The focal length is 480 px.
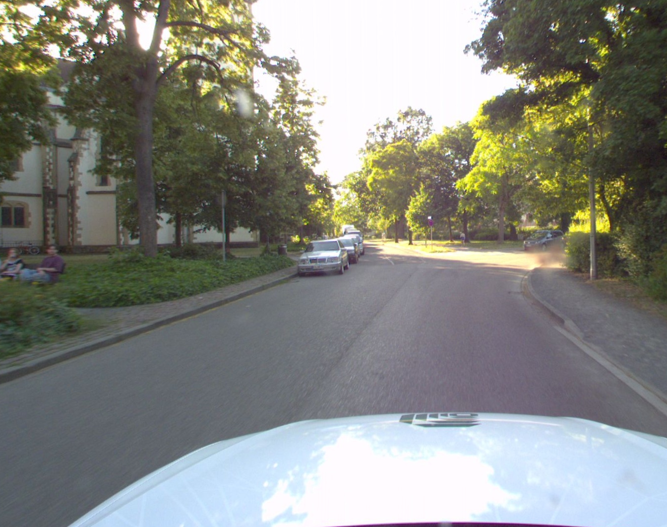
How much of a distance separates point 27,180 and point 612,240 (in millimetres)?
46684

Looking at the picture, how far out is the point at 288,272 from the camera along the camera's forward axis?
20798 mm

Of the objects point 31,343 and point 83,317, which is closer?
point 31,343

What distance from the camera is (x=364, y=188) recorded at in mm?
69724

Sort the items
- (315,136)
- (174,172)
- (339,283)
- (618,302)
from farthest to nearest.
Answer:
(315,136) → (174,172) → (339,283) → (618,302)

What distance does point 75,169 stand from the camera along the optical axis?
4276 cm

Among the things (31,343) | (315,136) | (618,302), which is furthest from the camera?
(315,136)

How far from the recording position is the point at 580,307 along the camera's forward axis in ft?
28.1

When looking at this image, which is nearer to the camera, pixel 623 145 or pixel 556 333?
pixel 556 333

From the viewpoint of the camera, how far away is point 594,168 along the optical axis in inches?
364

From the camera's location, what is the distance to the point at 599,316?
7578mm

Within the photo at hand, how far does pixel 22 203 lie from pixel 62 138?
618 cm

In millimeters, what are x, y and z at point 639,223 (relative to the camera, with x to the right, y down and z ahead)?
(7026, -896, 9861)

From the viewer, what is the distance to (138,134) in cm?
1551

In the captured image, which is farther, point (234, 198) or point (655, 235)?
point (234, 198)

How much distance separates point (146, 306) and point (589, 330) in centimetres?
917

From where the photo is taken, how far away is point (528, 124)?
1698 centimetres

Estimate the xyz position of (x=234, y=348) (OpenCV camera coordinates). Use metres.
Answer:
(-1.27, 1.13, 7.17)

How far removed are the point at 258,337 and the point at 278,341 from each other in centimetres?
49

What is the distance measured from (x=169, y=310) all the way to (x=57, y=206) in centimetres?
4049

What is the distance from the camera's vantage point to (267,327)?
8.73 m

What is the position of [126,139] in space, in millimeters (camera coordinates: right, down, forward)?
(-6758, -4238, 17896)

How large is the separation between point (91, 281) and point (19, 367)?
711cm
